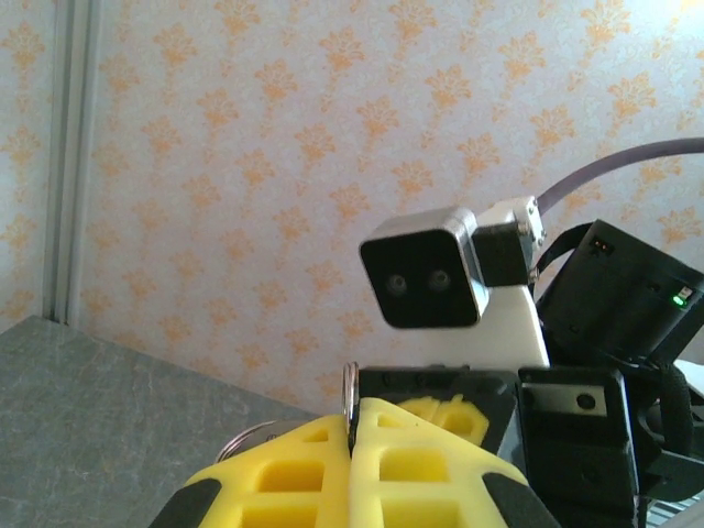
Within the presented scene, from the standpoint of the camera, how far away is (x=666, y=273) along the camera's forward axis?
0.614 ft

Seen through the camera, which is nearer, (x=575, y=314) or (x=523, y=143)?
(x=575, y=314)

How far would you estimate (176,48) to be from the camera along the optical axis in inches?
22.45

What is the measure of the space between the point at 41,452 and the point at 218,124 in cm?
46.4

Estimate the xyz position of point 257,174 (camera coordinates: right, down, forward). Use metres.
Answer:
(-0.127, -0.130, 0.620)

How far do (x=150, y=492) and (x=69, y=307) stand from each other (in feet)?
1.256

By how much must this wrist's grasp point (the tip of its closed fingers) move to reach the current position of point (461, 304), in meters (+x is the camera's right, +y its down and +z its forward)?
(0.042, -0.020, 0.068)

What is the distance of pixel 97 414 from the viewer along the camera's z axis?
1.884ft

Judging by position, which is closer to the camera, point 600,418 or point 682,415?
point 600,418

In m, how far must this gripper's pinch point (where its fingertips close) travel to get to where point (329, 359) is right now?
0.637

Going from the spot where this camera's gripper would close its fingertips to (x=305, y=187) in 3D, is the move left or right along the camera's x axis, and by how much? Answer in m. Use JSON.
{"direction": "left", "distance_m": 0.060}

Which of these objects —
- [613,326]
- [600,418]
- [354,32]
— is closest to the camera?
[600,418]

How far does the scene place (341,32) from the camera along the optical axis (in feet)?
1.770

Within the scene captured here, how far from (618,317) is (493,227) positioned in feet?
0.291

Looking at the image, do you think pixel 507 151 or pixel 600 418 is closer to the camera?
pixel 600 418

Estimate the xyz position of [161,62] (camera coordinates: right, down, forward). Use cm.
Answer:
(-25.0, -27.4, 57.9)

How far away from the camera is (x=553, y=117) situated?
544mm

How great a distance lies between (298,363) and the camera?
2.390ft

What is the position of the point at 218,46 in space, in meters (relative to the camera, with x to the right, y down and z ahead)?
(-0.168, -0.286, 0.564)

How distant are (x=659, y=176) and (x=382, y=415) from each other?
632 millimetres

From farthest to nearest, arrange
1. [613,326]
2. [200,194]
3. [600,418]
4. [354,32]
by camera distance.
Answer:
[200,194] → [354,32] → [613,326] → [600,418]

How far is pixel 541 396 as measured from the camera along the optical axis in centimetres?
15.7

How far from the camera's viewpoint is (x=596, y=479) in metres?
0.144

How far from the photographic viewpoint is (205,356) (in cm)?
74.8

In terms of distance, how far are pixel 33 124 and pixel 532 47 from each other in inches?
25.42

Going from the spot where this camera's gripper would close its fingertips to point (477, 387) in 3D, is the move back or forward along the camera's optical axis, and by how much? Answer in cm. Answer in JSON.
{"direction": "forward", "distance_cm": 5.8}

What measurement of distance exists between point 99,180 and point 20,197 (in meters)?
0.103
